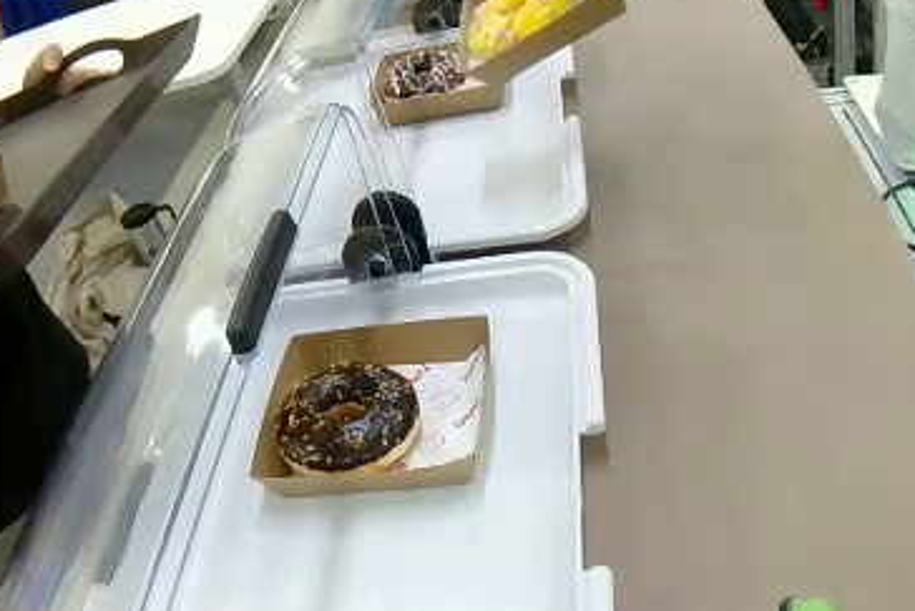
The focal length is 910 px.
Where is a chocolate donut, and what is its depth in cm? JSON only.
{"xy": [348, 421], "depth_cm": 56.7}
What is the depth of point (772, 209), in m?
0.685
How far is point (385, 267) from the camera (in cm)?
66.2
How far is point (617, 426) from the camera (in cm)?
56.0
